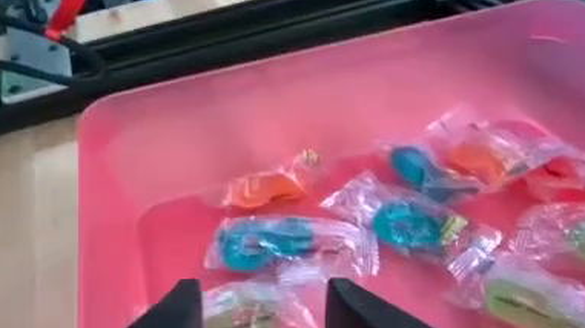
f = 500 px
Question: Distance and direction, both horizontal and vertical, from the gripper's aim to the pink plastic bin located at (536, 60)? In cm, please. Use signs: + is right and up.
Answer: (15.7, 4.2)

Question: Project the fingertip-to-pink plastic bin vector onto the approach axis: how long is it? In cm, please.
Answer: 19.0

